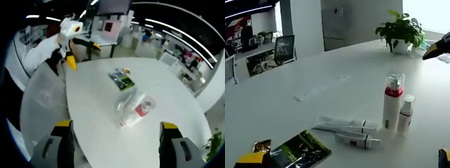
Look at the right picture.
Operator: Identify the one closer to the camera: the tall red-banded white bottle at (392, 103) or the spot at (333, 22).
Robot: the tall red-banded white bottle at (392, 103)
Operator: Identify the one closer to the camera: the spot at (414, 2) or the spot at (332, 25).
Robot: the spot at (414, 2)
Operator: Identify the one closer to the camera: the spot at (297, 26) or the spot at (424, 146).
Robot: the spot at (424, 146)
